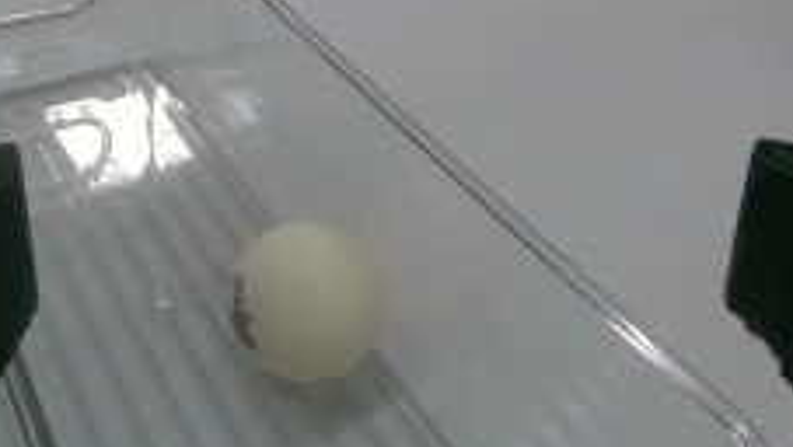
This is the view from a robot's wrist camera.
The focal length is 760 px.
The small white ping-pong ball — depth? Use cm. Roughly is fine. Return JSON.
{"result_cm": 18}
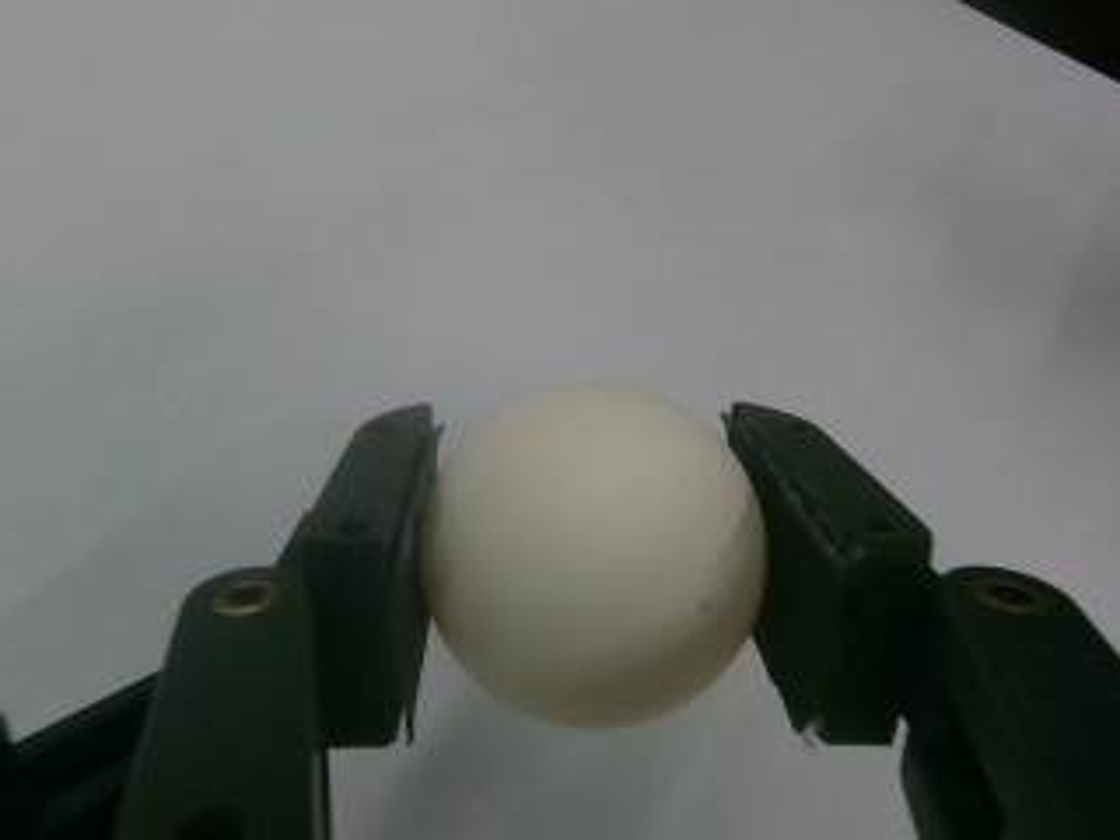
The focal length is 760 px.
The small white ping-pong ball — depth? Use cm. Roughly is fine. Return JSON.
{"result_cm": 7}
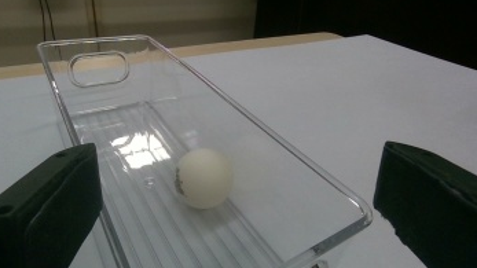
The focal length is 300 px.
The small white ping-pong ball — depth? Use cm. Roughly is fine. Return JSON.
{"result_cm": 19}
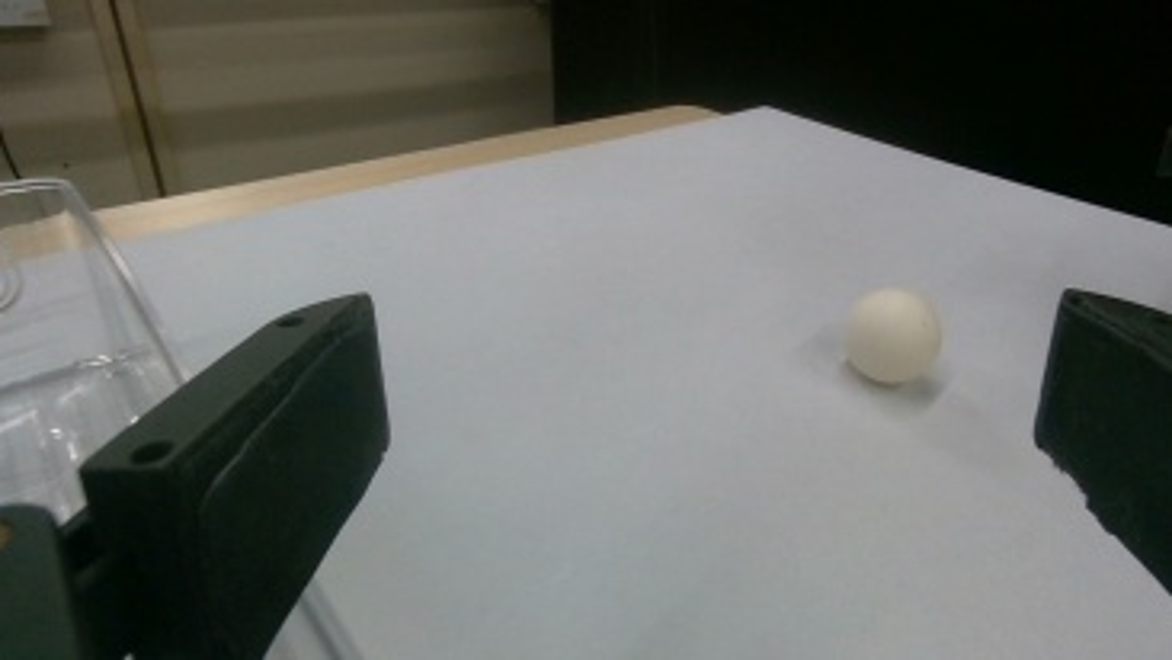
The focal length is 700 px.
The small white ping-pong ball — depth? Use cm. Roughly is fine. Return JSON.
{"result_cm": 28}
